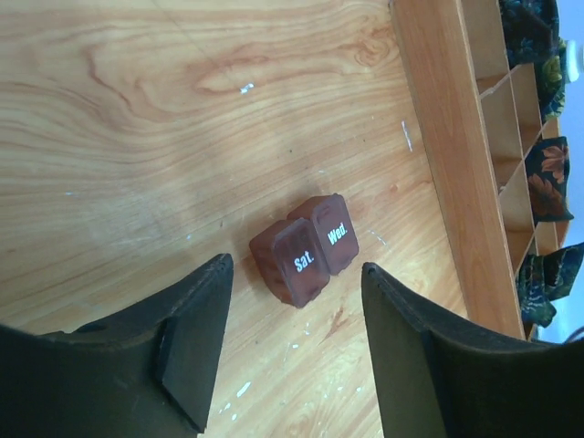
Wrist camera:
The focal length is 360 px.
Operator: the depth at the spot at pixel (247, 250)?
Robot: About 18.0 centimeters from the camera.
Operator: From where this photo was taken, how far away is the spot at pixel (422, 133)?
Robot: Around 30.2 centimeters.
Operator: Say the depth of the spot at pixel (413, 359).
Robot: 7.9 centimeters, roughly.
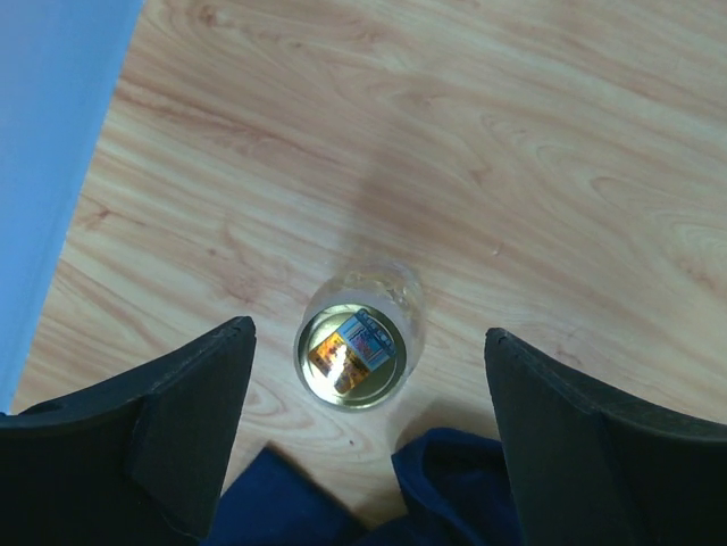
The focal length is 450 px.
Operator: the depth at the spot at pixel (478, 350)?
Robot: About 24.0 centimeters from the camera.
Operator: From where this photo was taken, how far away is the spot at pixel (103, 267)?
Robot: Around 26.0 centimeters.
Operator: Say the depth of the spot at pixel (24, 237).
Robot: 26.1 centimeters, roughly.
